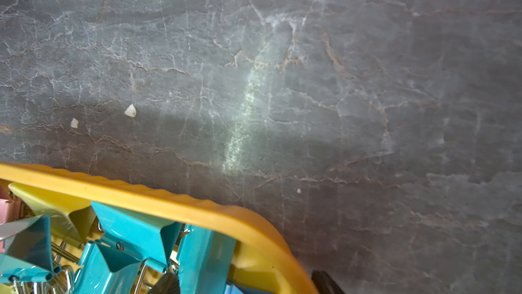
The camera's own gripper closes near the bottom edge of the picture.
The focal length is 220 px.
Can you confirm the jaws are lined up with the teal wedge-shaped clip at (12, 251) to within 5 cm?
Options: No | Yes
No
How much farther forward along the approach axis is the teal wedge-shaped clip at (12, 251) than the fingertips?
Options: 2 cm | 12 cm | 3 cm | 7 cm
2 cm
